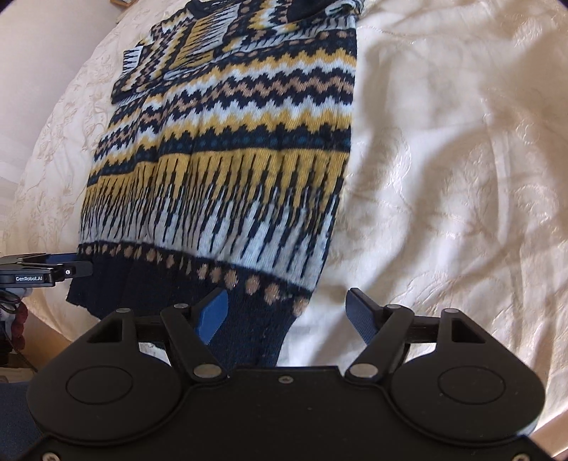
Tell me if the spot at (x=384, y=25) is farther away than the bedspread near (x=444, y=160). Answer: yes
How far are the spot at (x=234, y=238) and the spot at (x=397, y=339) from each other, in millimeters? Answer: Straight line: 136 millimeters.
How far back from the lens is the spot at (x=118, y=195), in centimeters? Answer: I'd say 26.5 centimeters.
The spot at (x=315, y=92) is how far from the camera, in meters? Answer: The spot at (x=315, y=92) sits about 0.190 meters away.
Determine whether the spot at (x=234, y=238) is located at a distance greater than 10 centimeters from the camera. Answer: yes
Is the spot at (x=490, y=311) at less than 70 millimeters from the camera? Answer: no
